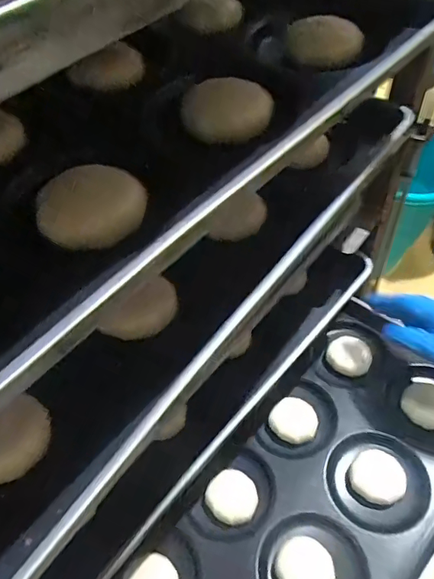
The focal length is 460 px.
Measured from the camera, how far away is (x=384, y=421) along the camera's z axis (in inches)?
21.47

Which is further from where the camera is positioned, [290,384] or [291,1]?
[290,384]

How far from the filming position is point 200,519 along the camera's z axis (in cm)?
50.2

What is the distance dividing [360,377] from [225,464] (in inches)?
8.03

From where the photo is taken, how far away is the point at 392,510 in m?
0.487

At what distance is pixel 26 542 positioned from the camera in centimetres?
23.3

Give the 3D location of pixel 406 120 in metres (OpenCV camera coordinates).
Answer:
(0.167, -0.150, 0.409)

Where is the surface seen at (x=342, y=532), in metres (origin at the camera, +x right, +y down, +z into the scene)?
(0.130, 0.250, 0.477)

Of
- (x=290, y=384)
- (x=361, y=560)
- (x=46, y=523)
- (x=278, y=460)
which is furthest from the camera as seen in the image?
(x=290, y=384)

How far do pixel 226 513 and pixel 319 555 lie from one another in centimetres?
10.0

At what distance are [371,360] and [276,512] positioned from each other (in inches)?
8.75

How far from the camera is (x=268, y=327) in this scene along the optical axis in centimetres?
57.7

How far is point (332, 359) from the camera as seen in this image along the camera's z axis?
0.597 m

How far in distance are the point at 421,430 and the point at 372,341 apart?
0.420 ft

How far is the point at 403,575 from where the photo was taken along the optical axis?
449 millimetres

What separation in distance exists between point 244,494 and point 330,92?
0.405 m

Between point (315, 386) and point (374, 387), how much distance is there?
73 mm

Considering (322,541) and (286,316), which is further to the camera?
(286,316)

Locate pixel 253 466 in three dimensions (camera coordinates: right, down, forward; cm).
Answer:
(4.1, 20.0, 52.4)

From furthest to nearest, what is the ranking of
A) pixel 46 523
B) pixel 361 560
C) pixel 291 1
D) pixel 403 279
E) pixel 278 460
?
pixel 403 279 > pixel 278 460 > pixel 361 560 > pixel 291 1 > pixel 46 523

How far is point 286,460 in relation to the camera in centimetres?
52.6

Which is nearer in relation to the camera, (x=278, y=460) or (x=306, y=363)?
(x=278, y=460)

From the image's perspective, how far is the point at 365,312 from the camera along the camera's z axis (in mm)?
627
